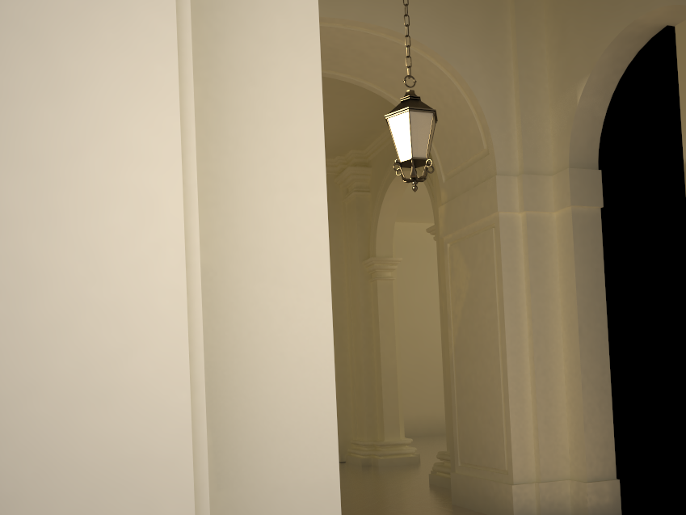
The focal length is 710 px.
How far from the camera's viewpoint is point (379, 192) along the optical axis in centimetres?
1463

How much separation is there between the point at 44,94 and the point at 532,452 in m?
7.12

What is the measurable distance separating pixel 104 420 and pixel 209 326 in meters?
0.63

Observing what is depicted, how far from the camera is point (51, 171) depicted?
6.95 ft

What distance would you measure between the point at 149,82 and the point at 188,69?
5.7 inches

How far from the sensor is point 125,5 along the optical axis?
2287 millimetres

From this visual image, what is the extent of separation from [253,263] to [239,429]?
0.62m

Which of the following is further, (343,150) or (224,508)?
(343,150)

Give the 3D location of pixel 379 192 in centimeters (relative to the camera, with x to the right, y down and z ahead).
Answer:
(74, -128, 1463)

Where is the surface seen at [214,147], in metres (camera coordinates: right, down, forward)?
(-0.48, -0.40, 2.71)

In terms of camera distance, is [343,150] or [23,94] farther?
[343,150]

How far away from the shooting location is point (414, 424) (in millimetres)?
21437

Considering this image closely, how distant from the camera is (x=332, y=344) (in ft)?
8.91

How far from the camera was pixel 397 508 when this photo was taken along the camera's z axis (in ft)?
29.2

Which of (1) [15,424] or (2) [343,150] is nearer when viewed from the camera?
(1) [15,424]

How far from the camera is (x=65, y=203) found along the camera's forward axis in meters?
2.11

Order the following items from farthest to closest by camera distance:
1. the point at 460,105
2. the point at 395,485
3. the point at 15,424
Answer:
the point at 395,485 > the point at 460,105 > the point at 15,424

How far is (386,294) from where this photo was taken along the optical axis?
14702 millimetres

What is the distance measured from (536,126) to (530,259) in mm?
1599

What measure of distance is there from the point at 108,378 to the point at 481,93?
23.9 feet

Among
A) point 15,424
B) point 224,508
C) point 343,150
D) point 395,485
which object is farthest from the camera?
point 343,150

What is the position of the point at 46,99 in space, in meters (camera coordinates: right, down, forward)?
(-0.87, -0.45, 2.16)

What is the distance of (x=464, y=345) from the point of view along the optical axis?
9039mm
